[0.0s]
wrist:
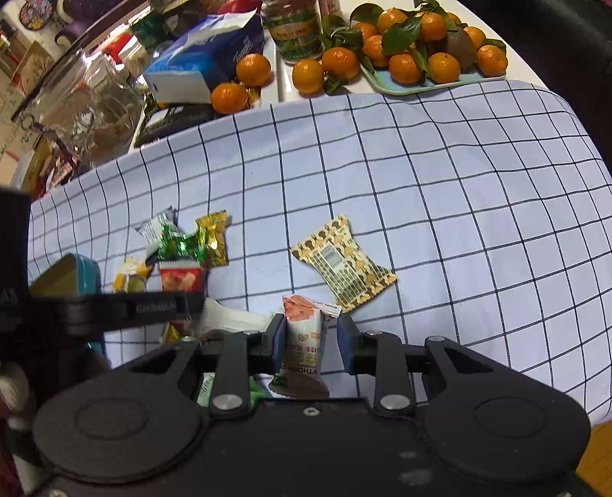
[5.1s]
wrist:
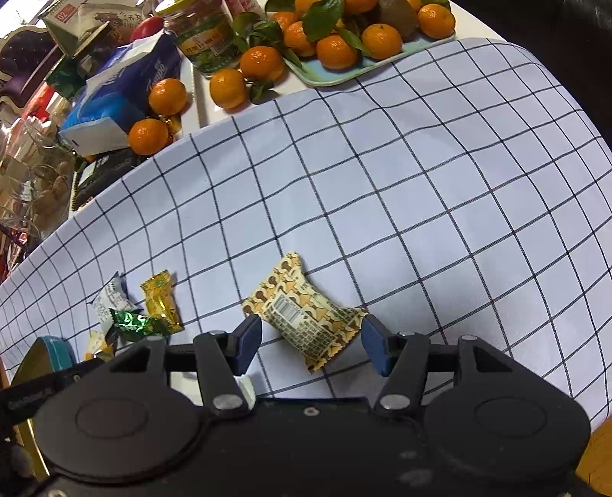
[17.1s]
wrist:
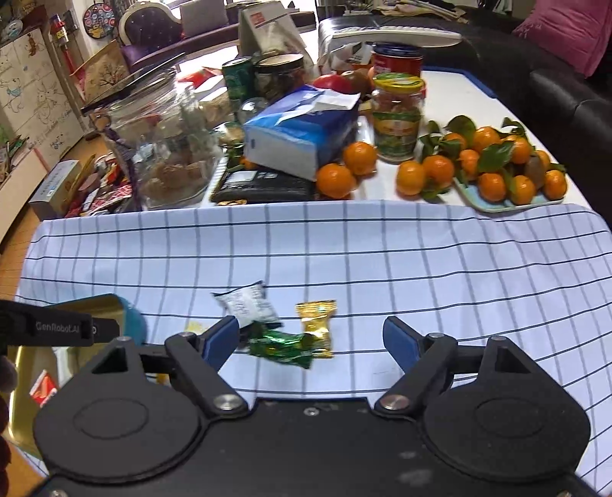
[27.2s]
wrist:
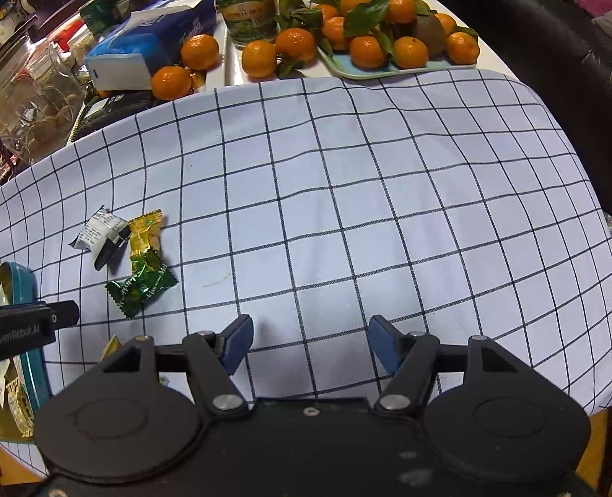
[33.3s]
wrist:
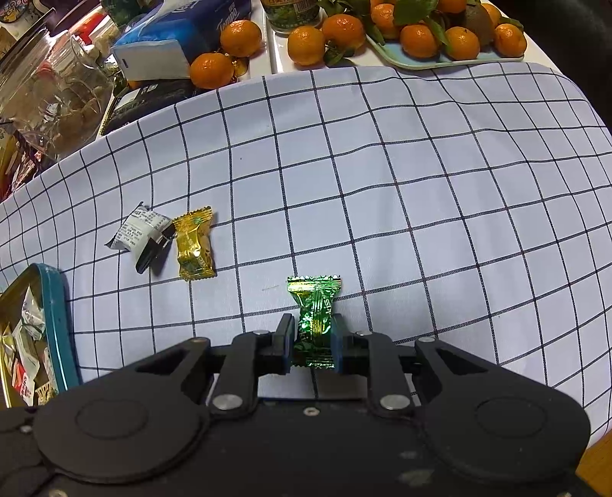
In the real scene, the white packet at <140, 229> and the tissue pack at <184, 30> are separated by 19 cm, point to point.
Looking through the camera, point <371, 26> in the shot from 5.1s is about 21 cm away.
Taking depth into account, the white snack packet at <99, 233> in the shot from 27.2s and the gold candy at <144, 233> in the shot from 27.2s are 5 cm apart.
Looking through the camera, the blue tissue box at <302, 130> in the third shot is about 30 cm away.
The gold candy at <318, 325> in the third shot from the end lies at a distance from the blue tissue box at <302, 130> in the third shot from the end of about 21 cm.
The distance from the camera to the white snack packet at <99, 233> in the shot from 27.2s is 19 cm.
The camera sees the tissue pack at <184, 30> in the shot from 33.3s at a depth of 19 cm.
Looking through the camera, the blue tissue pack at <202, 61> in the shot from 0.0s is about 26 cm away.
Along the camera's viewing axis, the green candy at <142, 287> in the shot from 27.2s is 18 cm out.
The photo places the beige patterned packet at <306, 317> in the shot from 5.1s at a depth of 17 cm.
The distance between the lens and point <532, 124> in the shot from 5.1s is 18 cm.
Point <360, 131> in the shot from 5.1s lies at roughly 22 cm from the camera.
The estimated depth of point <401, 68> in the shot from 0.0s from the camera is 26 cm.
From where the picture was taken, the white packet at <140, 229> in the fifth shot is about 19 cm away.
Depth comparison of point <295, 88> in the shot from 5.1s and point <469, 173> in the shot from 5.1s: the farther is point <295, 88> in the shot from 5.1s.
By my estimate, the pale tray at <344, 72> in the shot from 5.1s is 24 cm from the camera.
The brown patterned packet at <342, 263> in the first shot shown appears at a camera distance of 21 cm.
